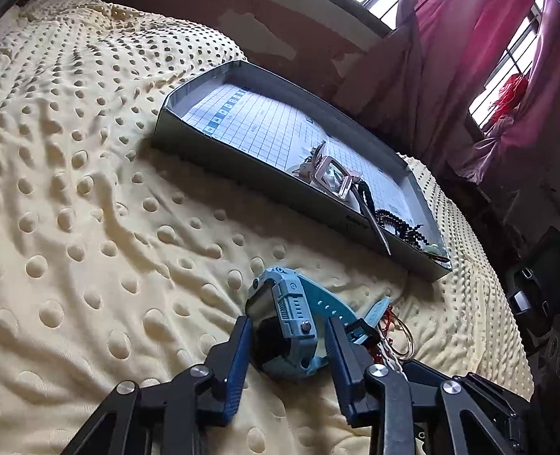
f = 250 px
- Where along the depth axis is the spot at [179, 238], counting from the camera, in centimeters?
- It's 13.4 centimeters away.
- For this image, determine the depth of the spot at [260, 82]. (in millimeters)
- The spot at [260, 82] sits about 340 millimeters away.
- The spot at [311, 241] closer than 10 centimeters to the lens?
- No
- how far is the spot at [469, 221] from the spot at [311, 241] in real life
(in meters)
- 1.245 meters or so.
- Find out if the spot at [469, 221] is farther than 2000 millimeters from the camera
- No
